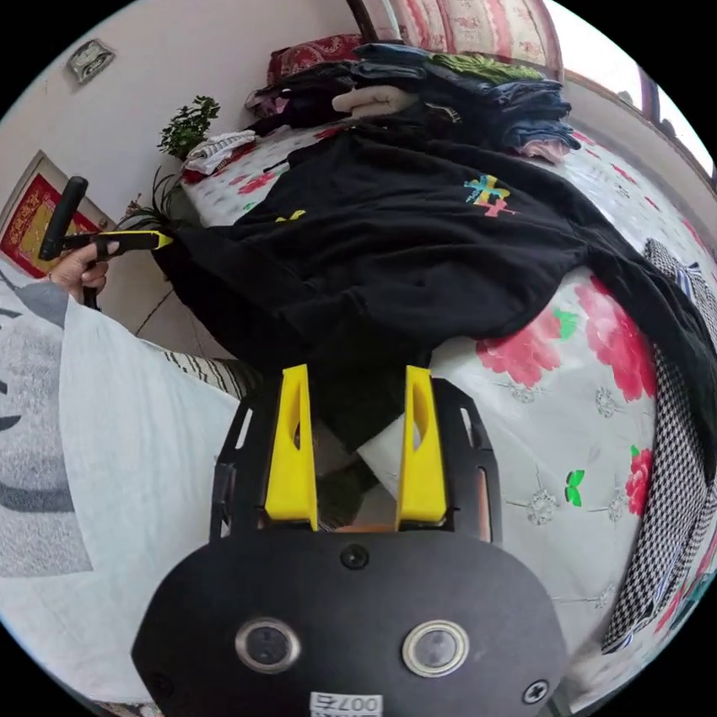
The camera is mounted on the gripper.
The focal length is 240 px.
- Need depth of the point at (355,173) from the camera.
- 44.1 cm
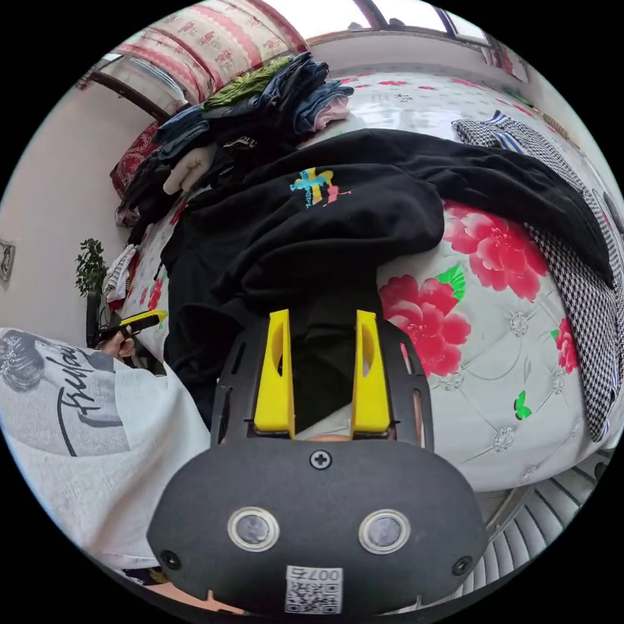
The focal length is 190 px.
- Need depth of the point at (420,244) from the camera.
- 22.8 cm
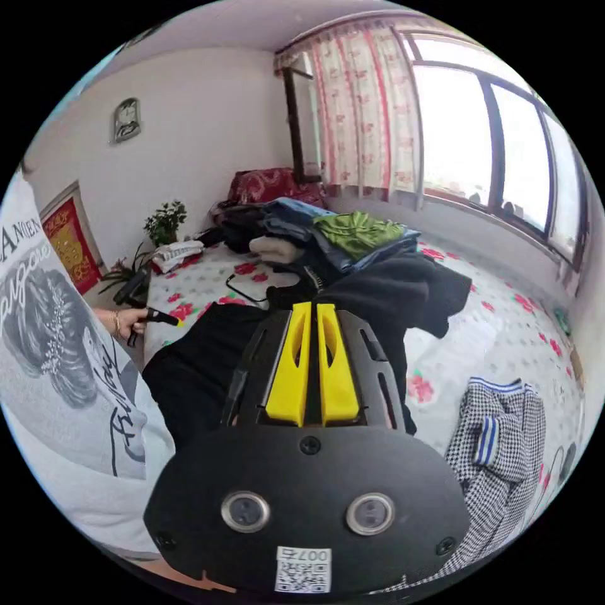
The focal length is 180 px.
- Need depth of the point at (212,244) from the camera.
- 150.6 cm
